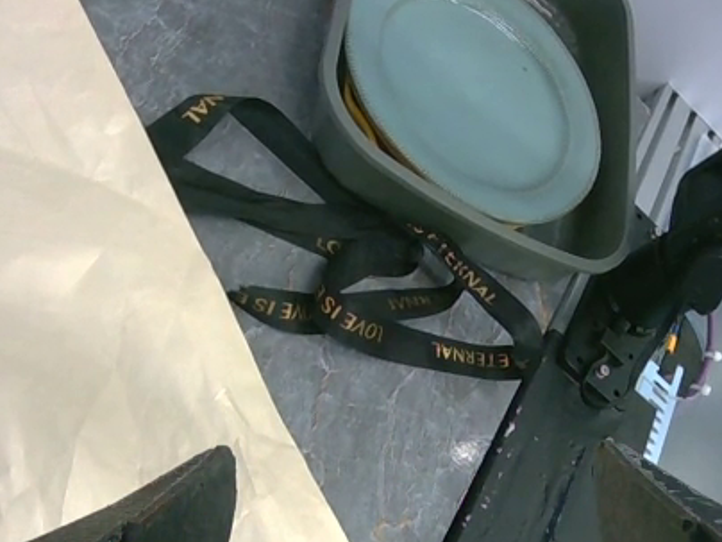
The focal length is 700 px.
**If the orange-tan paper located at x=43, y=351 is the target, which direction of camera turn would correct the aim, left or right?
A. left B. right**
A.

**Suppose the orange-tan paper located at x=43, y=351 moved straight down the image without any sideways drift. Would it end up in the left half of the frame?
A. no B. yes**
B.

